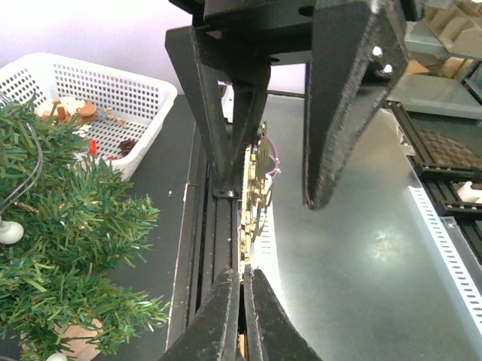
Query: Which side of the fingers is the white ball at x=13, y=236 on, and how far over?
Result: left 15.6 cm
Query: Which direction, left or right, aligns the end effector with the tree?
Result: left
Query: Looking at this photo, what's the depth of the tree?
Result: approx. 20.5 cm
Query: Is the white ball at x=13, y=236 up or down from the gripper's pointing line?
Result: down
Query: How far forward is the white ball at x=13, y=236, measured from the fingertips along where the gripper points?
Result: approx. 8.8 cm
